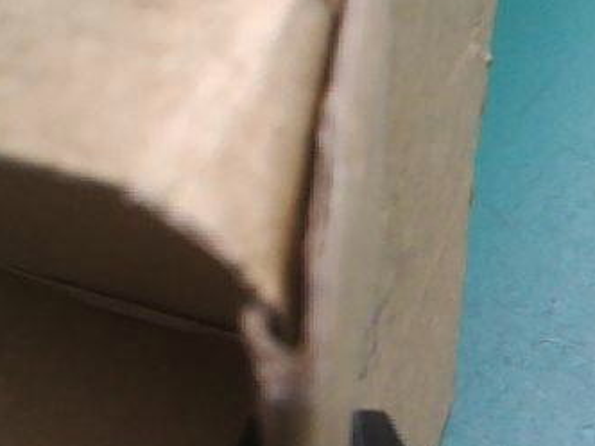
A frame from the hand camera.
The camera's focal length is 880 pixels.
Q: Depth reading at pixel (520,147) in cm?
A: 28.5 centimetres
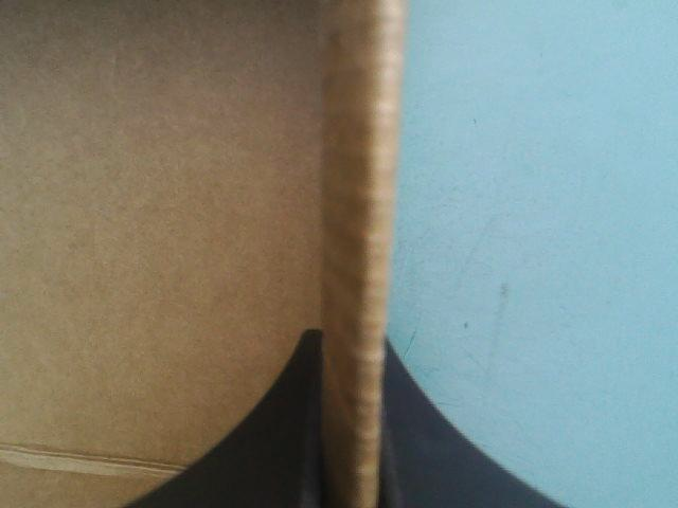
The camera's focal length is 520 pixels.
Q: Depth reading at pixel (590,114) in cm?
A: 42.5 centimetres
